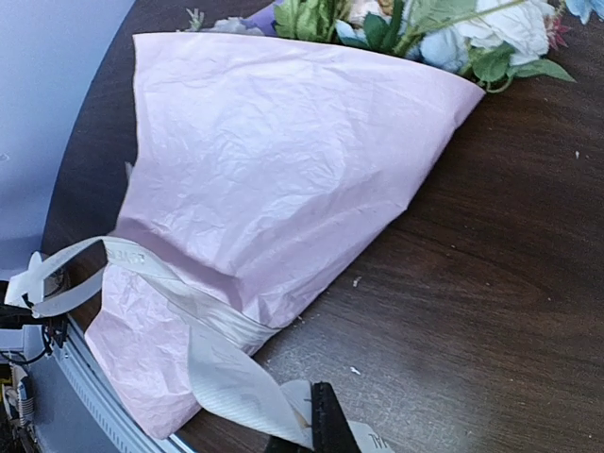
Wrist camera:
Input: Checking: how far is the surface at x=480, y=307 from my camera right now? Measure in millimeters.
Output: 192 mm
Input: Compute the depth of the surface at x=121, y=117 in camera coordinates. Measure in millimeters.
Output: 452 mm
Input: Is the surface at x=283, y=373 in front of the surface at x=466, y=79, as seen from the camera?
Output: no
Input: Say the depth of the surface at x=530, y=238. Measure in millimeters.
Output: 183 mm
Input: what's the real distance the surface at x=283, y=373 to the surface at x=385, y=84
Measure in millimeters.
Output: 232 mm
